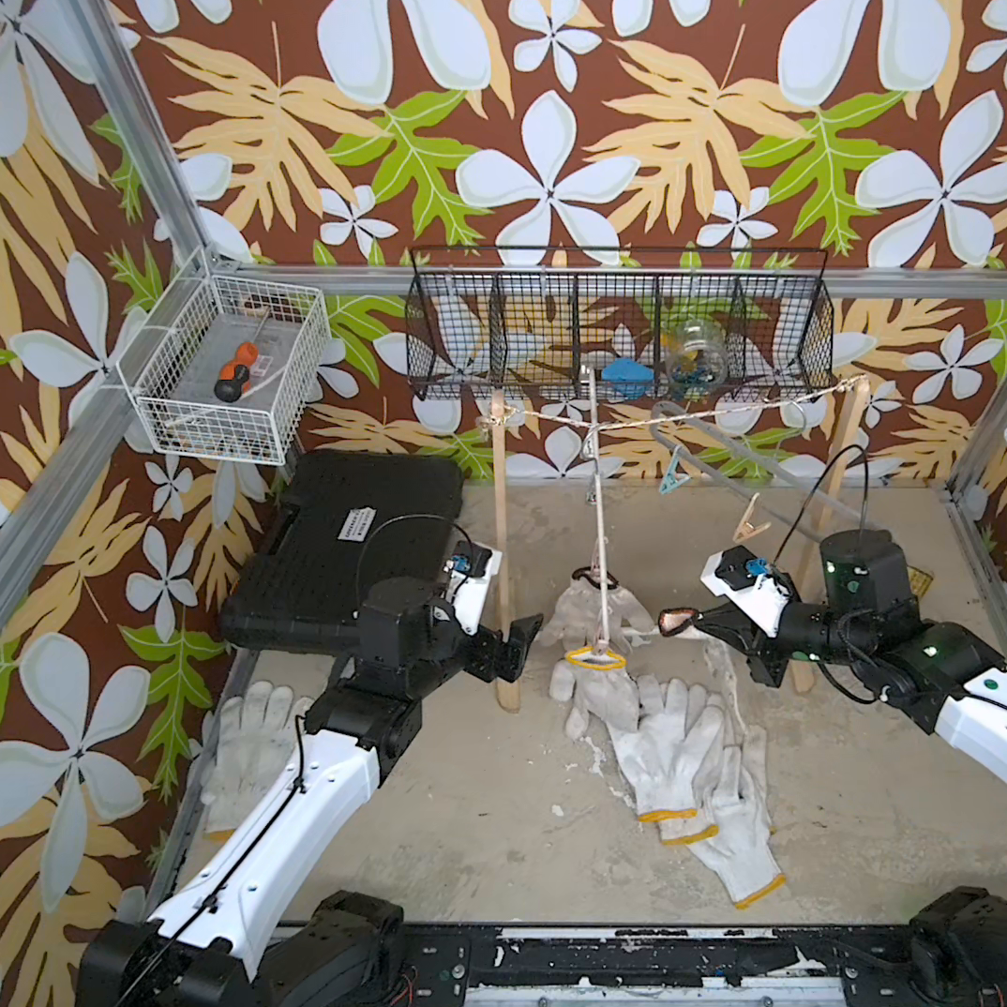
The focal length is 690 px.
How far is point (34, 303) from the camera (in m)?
0.669
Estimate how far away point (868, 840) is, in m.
0.850
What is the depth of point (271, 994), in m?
0.495
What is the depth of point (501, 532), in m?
0.807
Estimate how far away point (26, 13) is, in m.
0.665
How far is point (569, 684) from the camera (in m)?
0.906
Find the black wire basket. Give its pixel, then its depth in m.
(548, 322), 1.007 m
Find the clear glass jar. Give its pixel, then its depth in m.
(699, 364), 0.995 m
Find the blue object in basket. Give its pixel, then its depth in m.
(624, 376), 0.959 m
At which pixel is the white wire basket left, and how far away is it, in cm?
(228, 365), 81.7 cm
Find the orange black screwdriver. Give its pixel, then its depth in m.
(235, 377), 0.811 m
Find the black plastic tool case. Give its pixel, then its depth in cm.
(321, 565), 103.4 cm
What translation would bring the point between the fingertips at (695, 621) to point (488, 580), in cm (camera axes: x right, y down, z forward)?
-21.9, -4.6, -4.0
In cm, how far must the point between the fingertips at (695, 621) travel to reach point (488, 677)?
23.0
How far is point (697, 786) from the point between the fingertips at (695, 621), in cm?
24.8
